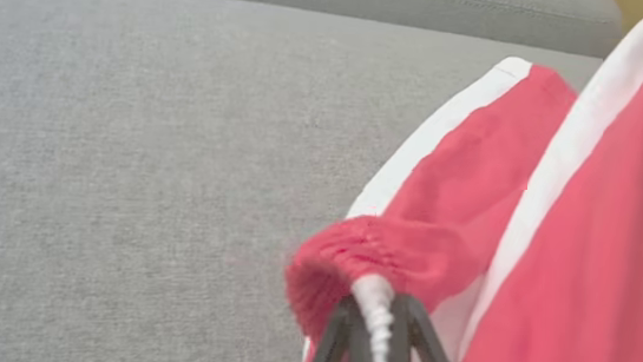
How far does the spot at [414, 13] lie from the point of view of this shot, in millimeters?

569

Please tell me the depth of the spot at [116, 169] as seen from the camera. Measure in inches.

9.4

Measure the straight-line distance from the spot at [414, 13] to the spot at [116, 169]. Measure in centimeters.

40.3

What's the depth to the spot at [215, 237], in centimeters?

22.0

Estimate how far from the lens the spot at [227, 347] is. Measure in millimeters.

187

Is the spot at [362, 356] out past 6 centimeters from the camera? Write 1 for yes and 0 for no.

1

